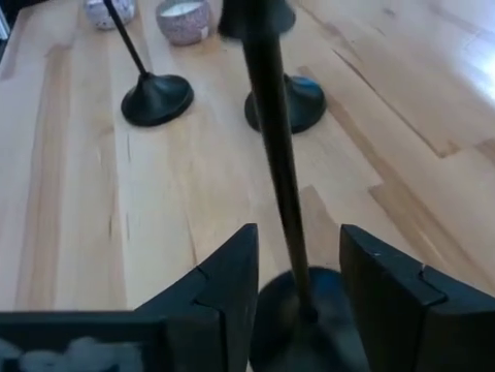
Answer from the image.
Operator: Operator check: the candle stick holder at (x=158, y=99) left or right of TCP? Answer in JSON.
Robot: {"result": "left"}
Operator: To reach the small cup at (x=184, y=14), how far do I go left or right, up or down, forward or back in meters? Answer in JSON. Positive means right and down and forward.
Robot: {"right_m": -0.108, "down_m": -0.100, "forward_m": 0.302}
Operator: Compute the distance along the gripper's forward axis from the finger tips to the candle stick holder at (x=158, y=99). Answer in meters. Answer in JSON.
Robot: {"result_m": 0.212}
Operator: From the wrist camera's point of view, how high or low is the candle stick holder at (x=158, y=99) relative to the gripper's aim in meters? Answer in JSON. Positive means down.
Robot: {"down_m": -0.021}
